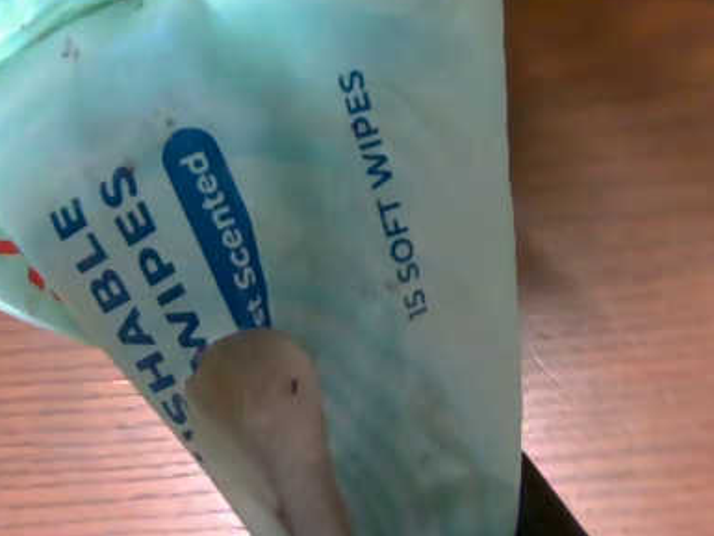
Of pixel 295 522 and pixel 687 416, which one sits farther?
pixel 687 416

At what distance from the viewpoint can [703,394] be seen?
126mm

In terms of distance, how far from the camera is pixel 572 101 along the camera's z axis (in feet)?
0.363

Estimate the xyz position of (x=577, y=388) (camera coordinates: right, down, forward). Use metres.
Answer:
(0.048, 0.026, 0.127)

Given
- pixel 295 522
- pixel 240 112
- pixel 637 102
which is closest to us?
pixel 295 522

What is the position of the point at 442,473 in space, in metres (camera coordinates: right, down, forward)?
(0.010, 0.025, 0.071)

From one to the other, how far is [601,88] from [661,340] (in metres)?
0.054

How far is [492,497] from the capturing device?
0.074 meters

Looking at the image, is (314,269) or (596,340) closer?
(314,269)

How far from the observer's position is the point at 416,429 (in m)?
0.072

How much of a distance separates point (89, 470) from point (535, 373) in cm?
10.3

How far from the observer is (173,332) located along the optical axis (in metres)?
0.078

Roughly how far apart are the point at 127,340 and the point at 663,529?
12.9cm

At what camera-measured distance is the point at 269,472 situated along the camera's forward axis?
0.221 feet

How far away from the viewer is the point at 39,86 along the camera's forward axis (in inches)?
3.93

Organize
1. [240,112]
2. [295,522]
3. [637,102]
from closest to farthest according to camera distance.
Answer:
[295,522], [240,112], [637,102]

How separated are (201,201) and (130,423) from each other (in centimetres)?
7.6

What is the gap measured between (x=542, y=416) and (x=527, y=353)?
0.016m

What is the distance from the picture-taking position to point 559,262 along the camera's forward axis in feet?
0.393

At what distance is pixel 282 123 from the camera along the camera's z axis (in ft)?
0.287

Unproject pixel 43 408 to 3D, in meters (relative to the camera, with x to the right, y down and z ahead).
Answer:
(-0.069, 0.031, 0.137)

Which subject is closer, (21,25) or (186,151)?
(186,151)

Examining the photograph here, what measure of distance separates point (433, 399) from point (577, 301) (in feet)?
0.200
